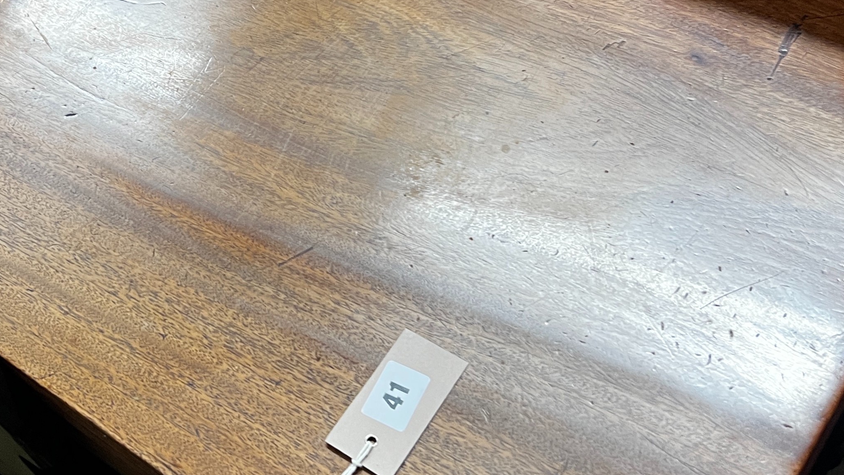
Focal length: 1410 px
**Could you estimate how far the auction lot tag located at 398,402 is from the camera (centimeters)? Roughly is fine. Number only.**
74

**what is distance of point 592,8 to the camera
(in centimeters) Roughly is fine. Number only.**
87

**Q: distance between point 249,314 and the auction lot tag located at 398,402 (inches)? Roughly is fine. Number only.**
4

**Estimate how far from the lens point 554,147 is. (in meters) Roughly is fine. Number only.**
0.82

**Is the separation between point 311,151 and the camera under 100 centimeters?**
Yes

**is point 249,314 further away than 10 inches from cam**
Yes

